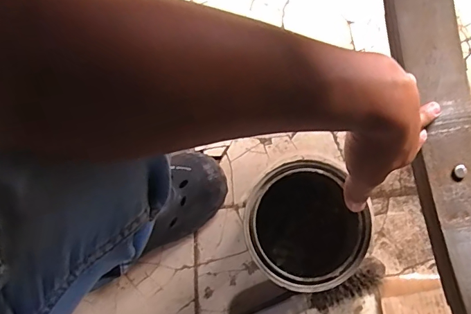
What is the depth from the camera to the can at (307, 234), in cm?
56.1
